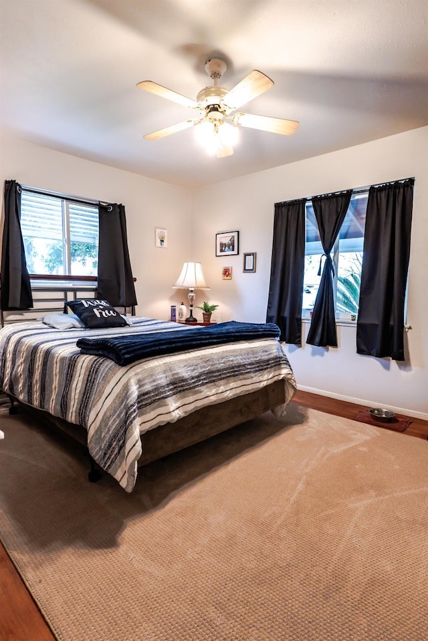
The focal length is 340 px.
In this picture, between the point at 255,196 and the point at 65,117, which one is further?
the point at 255,196

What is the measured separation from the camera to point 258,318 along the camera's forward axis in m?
4.25

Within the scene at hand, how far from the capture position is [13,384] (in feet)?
8.50

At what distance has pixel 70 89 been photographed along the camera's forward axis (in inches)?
92.4

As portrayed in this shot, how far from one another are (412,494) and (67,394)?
81.5 inches

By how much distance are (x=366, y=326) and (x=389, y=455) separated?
1.32 m

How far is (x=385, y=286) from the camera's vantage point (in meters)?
3.11

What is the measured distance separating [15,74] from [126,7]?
1.01 metres

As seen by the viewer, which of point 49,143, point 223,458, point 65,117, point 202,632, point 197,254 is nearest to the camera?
point 202,632

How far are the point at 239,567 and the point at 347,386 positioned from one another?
2.51 metres

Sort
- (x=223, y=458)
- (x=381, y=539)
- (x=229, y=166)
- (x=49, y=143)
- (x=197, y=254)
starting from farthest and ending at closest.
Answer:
(x=197, y=254), (x=229, y=166), (x=49, y=143), (x=223, y=458), (x=381, y=539)

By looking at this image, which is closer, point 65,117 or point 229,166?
point 65,117

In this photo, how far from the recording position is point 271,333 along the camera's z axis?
2775 mm

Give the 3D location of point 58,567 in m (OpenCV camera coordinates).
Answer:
(-0.65, 1.03, 1.40)

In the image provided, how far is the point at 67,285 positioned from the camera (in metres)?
3.71

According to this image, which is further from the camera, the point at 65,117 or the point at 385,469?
the point at 65,117

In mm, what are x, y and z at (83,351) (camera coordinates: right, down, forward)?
(-783, 187, 2021)

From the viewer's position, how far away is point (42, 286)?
3.51m

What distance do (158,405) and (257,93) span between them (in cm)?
184

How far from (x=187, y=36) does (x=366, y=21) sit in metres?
0.94

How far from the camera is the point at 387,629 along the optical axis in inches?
45.8

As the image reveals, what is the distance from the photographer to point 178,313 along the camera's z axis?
4484mm

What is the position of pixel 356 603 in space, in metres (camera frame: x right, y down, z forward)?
(0.53, 1.06, 1.25)
